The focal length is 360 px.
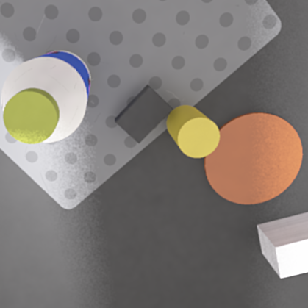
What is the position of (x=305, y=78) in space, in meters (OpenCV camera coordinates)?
(0.148, -0.075, 0.383)

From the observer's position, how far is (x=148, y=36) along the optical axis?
1.140ft

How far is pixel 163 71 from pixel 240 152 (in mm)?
117

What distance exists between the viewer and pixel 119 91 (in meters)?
0.360

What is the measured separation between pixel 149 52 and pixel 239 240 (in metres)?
0.235

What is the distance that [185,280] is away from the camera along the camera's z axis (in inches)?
17.43

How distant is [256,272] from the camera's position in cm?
45.2

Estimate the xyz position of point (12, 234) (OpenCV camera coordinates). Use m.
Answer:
(-0.159, 0.091, 0.394)

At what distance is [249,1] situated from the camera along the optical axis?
0.351 m

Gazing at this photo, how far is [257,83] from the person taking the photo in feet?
1.240

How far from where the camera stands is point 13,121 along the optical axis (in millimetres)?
192

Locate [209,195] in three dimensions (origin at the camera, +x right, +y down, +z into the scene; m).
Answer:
(0.060, 0.046, 0.411)

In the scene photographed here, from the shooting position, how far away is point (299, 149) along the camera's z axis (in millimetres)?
403

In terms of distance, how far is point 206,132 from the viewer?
1.067 ft
